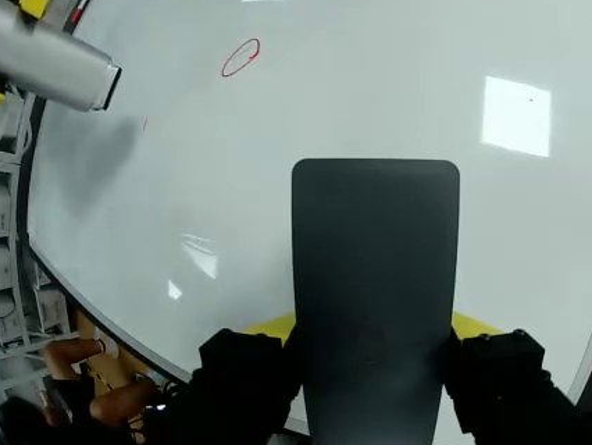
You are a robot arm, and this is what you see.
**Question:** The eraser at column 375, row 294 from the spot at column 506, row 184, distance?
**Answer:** roughly 14.4 cm

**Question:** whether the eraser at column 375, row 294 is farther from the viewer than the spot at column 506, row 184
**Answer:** No

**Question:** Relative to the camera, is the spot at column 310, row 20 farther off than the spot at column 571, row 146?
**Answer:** Yes

